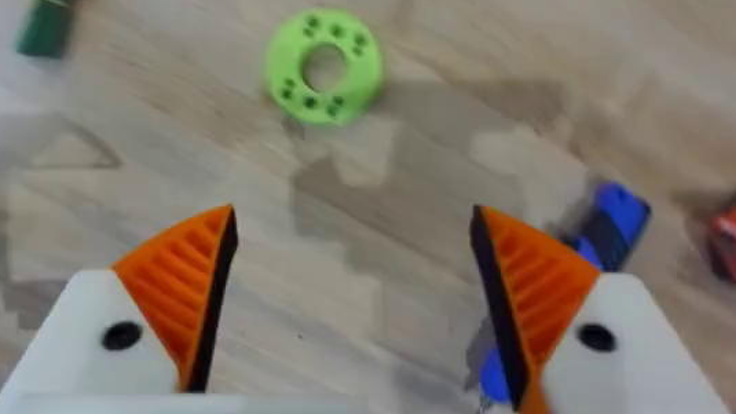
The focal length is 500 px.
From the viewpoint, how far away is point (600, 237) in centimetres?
39.9

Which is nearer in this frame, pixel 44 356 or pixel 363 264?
pixel 44 356

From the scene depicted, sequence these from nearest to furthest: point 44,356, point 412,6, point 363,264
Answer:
1. point 44,356
2. point 412,6
3. point 363,264

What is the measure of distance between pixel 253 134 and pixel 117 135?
0.11 m

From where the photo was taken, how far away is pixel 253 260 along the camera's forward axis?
0.43m

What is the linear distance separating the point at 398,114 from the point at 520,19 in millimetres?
121

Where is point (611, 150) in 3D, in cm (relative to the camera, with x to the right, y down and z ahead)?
(20.1, -4.7, 42.2)

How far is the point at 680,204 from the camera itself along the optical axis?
1.418 ft

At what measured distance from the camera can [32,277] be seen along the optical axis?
0.42 metres

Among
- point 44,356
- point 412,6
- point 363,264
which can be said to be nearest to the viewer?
point 44,356

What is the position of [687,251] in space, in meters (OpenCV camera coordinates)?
(0.274, 0.038, 0.440)

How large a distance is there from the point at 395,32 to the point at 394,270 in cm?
19.7

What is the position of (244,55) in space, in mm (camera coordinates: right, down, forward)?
(-99, -121, 398)

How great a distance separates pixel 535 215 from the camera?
1.409 feet

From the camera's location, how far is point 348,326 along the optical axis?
0.44 metres

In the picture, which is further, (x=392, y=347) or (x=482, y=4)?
(x=392, y=347)

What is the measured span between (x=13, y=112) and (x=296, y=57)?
23.8cm

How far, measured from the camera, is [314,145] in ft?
1.35

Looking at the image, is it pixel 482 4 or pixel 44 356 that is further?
pixel 482 4

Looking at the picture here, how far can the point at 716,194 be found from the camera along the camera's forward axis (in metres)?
0.43

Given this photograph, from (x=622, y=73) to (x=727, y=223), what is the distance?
5.49 inches

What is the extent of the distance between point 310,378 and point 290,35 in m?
0.29

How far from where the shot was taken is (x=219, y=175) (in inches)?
16.31
